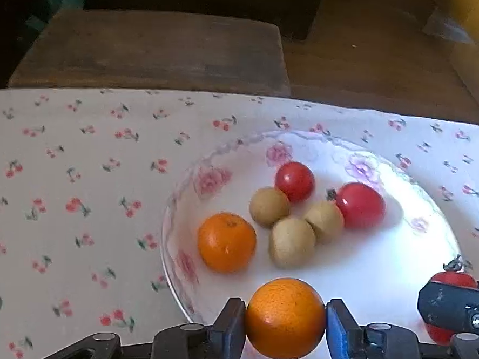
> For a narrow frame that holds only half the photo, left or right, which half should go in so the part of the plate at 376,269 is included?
Right
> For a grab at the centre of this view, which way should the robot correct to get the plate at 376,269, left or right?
Right
